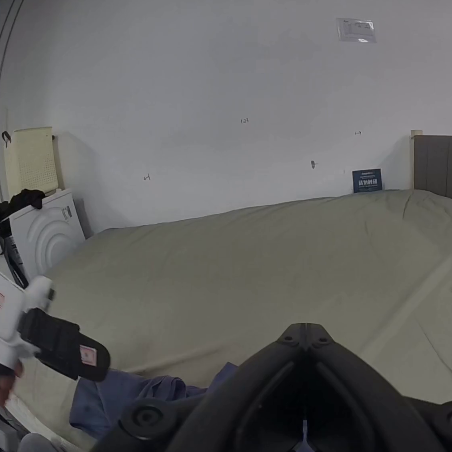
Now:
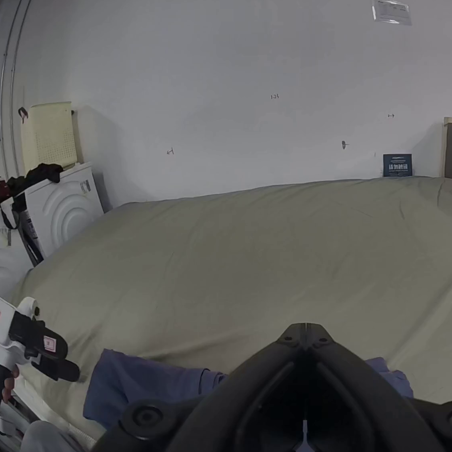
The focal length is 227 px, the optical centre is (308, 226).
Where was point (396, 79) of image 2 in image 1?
[362, 96]
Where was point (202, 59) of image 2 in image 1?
[175, 86]
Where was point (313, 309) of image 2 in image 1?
[276, 324]
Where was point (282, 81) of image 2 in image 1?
[252, 105]
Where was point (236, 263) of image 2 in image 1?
[208, 284]
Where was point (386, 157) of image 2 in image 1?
[355, 173]
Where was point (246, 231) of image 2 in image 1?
[219, 253]
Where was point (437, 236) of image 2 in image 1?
[400, 248]
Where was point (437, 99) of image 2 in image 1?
[403, 113]
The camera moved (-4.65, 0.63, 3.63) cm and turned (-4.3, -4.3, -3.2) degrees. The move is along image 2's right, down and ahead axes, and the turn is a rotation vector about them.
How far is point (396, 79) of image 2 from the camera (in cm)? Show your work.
Same point in image 1: (362, 96)
Lens distortion: too large to triangulate
Estimated depth ≈ 99.6 cm
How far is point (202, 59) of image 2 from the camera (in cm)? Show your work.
Same point in image 1: (175, 86)
Lens distortion: too large to triangulate
Estimated depth ≈ 90.7 cm
